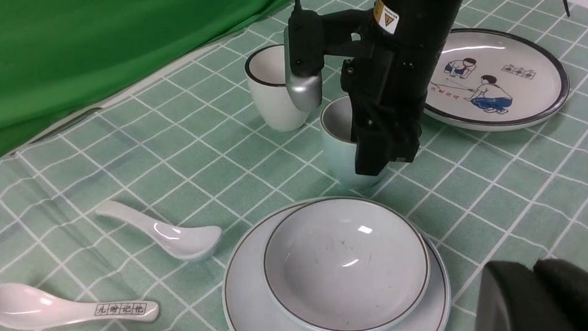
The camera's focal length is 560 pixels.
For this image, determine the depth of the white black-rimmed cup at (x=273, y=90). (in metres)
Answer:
0.557 m.
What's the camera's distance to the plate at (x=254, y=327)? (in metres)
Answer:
0.442 m.
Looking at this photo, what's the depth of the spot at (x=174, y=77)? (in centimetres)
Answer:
70.8 cm.
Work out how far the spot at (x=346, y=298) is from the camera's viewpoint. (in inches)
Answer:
18.1 in.
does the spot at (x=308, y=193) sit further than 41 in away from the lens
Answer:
No.
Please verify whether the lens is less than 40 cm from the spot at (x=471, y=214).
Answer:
No.
